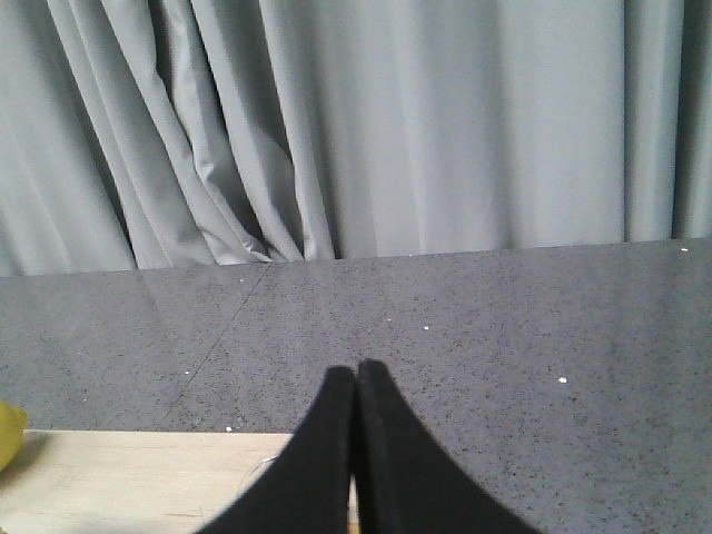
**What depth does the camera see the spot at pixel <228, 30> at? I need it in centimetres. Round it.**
59 centimetres.

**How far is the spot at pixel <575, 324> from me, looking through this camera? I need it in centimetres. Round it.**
50 centimetres.

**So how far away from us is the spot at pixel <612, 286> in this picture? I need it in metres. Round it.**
0.55 metres.

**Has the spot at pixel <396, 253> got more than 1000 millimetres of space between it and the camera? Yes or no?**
No.

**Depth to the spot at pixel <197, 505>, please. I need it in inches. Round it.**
14 inches.

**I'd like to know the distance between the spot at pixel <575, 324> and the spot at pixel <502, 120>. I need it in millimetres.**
242 millimetres.

